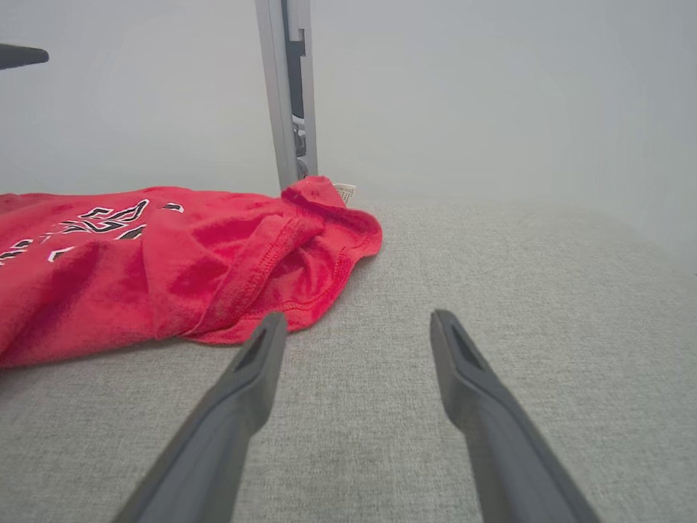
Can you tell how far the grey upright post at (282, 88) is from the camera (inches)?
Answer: Roughly 22.7 in.
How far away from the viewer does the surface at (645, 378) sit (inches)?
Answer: Close to 6.9 in.
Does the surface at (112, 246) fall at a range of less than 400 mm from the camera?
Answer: yes
